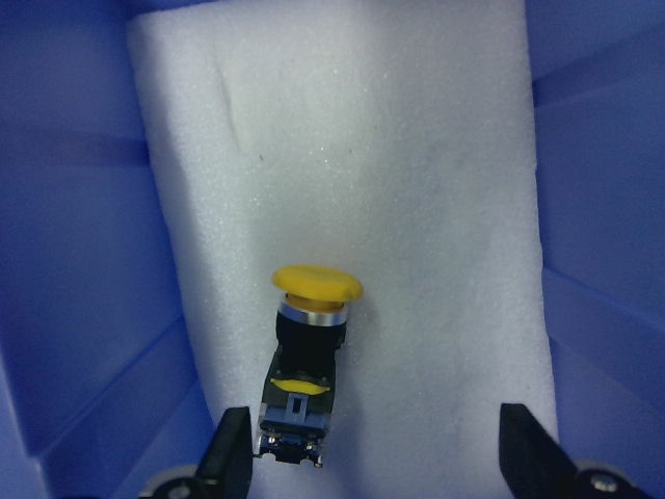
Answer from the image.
[request] On a slide of this picture viewed from its reverse side, which way from the white foam is the yellow button at (306, 359), left or right?
[reply] Right
[request] Suppose a robot labels objects in order along a horizontal pass, and the yellow button at (306, 359) gets a later label than the white foam. Did it start at the right or left?
[reply] Right
[request] If objects in the photo were listed from top to bottom, which of the white foam or the yellow button at (306, 359) would come later?
[reply] The yellow button
